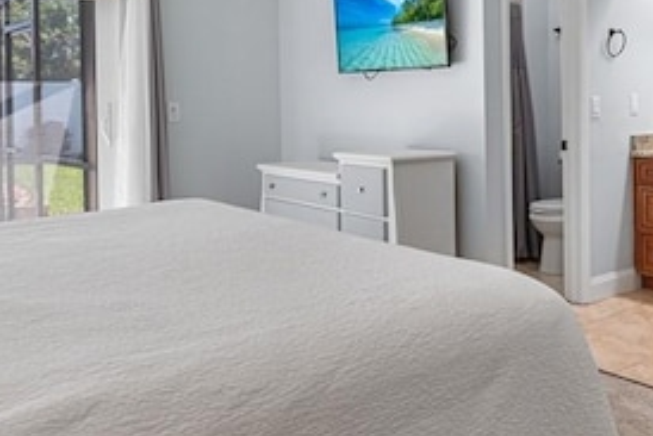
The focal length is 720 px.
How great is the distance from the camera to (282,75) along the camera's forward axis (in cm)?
523

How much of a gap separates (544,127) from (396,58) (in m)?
1.88

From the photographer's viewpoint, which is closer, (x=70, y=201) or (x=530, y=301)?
(x=530, y=301)

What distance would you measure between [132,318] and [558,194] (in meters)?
4.68

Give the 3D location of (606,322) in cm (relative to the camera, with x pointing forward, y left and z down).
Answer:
(401, -151, 55)

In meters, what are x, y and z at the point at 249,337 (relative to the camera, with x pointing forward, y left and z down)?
(1.38, 0.15, 0.22)

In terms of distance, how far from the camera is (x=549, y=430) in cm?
166

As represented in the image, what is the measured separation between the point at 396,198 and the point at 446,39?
37.4 inches

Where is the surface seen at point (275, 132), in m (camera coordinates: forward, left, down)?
(5.28, 0.38, -0.65)

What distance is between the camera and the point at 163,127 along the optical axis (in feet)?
14.7

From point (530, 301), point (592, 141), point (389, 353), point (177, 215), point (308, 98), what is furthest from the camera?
point (308, 98)

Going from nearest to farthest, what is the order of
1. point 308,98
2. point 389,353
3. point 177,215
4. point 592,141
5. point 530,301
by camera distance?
point 389,353 < point 530,301 < point 177,215 < point 592,141 < point 308,98

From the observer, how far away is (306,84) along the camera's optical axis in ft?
16.5

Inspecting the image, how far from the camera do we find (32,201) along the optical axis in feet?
14.5

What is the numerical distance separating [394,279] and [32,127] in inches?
131

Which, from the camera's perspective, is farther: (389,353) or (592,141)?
(592,141)

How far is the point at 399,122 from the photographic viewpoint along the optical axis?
441 cm

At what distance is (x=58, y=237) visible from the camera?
2.37 m

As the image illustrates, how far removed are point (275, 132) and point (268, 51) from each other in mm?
598

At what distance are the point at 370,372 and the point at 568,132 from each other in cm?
325

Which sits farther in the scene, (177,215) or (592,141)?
(592,141)

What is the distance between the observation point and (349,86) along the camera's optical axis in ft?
15.4

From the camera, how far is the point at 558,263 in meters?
4.98
